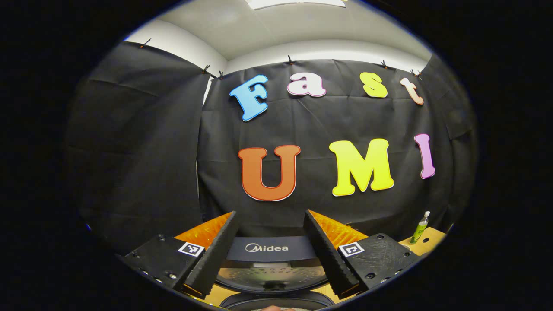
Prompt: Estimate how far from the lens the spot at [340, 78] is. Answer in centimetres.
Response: Approximately 64.8 cm.

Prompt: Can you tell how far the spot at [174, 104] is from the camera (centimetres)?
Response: Approximately 56.1 cm.

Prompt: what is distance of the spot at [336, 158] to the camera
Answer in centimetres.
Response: Approximately 59.0 cm.

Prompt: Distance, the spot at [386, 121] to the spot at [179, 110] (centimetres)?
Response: Approximately 115.7 cm.

